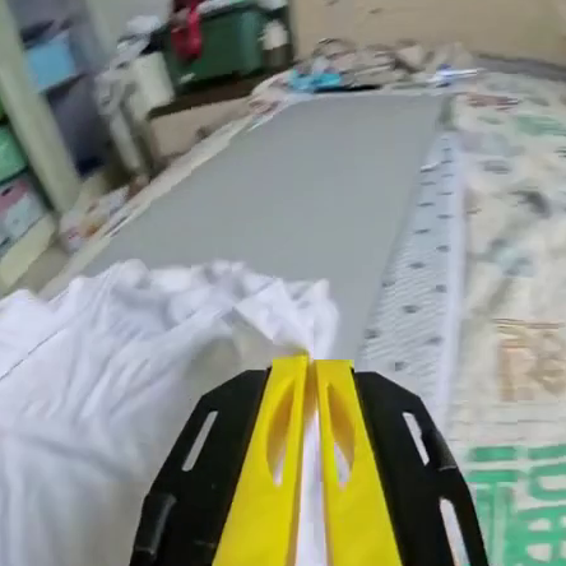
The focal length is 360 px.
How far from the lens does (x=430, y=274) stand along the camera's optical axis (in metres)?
0.46

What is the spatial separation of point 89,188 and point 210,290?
9.636 feet

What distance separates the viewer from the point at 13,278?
230.3 centimetres

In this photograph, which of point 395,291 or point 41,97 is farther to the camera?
point 41,97

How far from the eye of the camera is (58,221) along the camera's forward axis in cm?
267.2

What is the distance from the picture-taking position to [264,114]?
137.8 centimetres

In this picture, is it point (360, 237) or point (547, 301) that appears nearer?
point (547, 301)

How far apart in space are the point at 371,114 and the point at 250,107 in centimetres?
64.9

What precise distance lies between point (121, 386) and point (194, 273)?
0.705 ft

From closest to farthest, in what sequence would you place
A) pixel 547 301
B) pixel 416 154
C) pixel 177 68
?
pixel 547 301
pixel 416 154
pixel 177 68

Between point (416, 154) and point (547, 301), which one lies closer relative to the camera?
point (547, 301)

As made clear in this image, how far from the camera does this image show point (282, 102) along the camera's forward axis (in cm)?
148.9

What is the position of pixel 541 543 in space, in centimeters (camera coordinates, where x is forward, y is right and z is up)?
(19.3, 21.6, -20.4)

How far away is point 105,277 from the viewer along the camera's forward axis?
0.61 metres

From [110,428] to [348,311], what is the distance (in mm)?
322

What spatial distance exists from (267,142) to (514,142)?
694 mm

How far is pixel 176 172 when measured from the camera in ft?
3.48

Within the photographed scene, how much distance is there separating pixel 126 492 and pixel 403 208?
580 millimetres

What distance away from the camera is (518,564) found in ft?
0.61

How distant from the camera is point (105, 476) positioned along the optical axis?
0.33 metres

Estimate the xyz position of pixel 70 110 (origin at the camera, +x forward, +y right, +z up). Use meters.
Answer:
(2.798, -1.868, 1.619)

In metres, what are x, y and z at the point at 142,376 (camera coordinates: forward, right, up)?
(0.417, -0.176, -0.109)

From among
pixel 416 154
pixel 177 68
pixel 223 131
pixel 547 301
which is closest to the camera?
pixel 547 301
